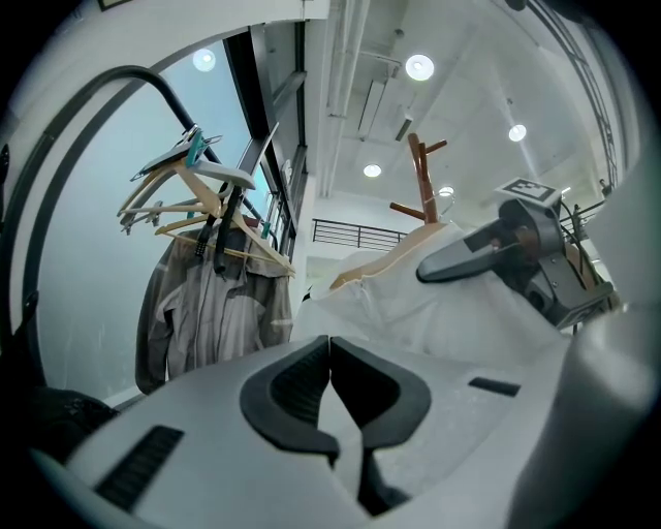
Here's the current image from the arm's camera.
**Question:** What's the camera's distance to the surface at x=389, y=151? Measure in m. Just the number.
**Answer:** 3.58

**Question:** Order the surface at x=219, y=348 and the surface at x=419, y=207 by distance to the camera: which is closest?
**Answer:** surface at x=219, y=348

**Question:** Need the farther of the surface at x=279, y=231 and the surface at x=466, y=193 from the camera.
**Answer:** surface at x=466, y=193

**Question:** What distance separates the surface at x=466, y=193 from the surface at x=419, y=207? Measure in m. Just the number.
**Answer:** 1.88

**Question:** Depth reading at the surface at x=458, y=176? Measure in m. Just the number.
**Answer:** 3.82

**Question:** What is the Euclidean distance between the surface at x=219, y=348 and the surface at x=458, y=176? Measure in m. Just the number.
**Answer:** 6.45

